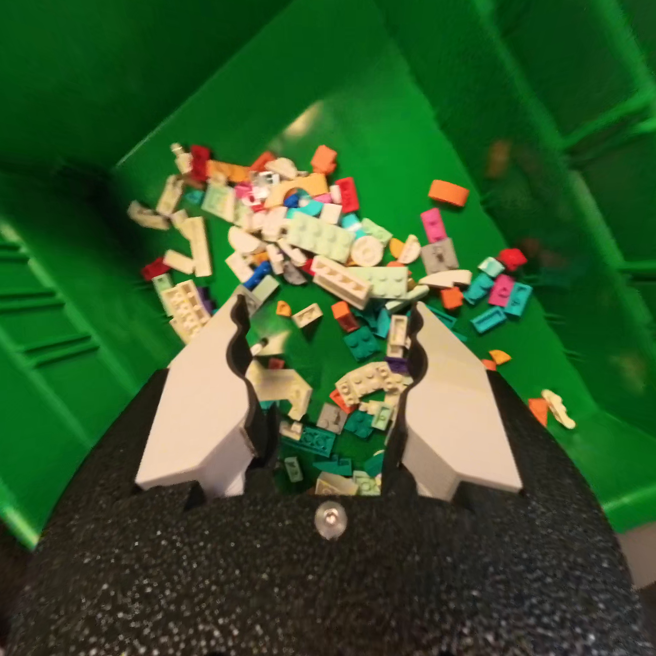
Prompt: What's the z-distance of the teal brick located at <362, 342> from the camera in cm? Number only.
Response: 15.9

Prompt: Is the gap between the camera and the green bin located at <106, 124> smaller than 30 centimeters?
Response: Yes

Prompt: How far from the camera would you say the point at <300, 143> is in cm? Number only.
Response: 14.4

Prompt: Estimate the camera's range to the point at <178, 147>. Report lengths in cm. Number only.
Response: 14.5

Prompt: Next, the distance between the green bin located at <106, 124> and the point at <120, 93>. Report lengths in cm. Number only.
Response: 1.8

